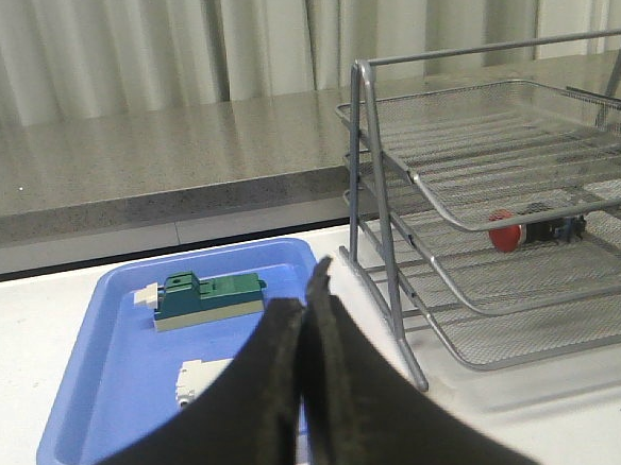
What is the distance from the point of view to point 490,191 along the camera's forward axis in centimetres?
45.5

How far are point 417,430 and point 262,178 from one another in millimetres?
640

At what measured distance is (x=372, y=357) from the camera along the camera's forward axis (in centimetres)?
8.5

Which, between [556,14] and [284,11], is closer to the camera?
[284,11]

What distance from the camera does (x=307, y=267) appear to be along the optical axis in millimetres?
598

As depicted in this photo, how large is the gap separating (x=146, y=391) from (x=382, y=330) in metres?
0.230

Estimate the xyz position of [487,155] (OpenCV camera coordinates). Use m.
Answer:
(0.178, -0.078, 0.529)

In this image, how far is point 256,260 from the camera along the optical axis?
25.68 inches

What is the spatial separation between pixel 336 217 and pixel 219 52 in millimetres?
540

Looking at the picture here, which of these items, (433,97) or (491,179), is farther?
(433,97)

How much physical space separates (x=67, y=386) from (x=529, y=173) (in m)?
0.447

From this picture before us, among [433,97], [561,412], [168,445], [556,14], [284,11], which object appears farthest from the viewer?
[556,14]

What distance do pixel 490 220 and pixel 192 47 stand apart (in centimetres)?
84.1

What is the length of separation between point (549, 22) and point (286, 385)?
4.530ft

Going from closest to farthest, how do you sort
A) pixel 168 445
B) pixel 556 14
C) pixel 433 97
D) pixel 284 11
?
pixel 168 445 → pixel 433 97 → pixel 284 11 → pixel 556 14

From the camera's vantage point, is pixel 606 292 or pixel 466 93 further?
pixel 466 93

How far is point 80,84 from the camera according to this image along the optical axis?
40.91 inches

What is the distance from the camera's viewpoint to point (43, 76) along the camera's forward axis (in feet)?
3.419

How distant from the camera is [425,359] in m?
0.493

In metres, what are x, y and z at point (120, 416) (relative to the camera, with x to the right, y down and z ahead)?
(-0.159, 0.154, 0.447)

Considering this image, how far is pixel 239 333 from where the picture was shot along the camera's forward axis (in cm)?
53.9

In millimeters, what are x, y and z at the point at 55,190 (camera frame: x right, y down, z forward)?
(-345, -57, 709)

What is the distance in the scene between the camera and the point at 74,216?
66.3cm
